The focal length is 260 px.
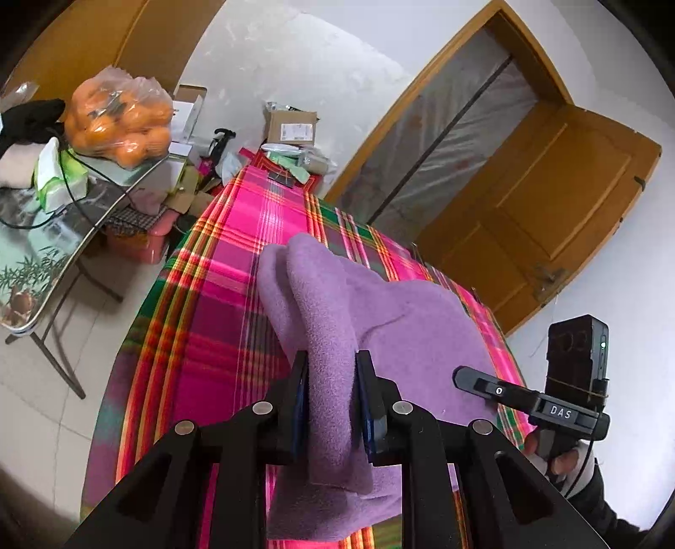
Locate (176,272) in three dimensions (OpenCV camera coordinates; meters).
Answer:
(-0.135, -0.016, 0.190)

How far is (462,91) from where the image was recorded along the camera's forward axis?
1.106 m

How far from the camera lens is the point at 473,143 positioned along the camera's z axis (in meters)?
1.373

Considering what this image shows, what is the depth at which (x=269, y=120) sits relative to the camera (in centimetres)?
100.3

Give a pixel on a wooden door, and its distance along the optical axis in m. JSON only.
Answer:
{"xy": [549, 203], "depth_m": 0.948}

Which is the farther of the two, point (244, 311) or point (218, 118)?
point (218, 118)

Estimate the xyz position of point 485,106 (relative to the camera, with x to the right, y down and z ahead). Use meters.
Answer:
(0.972, -1.198, 1.163)

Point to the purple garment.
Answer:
(380,321)

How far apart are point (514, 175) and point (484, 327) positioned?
127.0 cm

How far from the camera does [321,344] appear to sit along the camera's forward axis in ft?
0.378

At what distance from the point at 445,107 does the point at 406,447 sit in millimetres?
1752

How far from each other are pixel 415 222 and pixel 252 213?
5.549 ft

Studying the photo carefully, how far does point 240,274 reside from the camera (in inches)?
9.26

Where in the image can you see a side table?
[63, 237]

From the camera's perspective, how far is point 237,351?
0.597 feet

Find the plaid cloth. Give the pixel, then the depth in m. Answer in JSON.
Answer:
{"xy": [203, 338], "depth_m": 0.171}

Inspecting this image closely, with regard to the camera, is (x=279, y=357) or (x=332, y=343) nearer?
(x=332, y=343)

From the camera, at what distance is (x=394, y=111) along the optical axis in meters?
1.099

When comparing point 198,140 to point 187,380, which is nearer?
point 187,380

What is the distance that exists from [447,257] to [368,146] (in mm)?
858

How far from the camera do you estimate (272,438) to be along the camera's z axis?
0.069 m
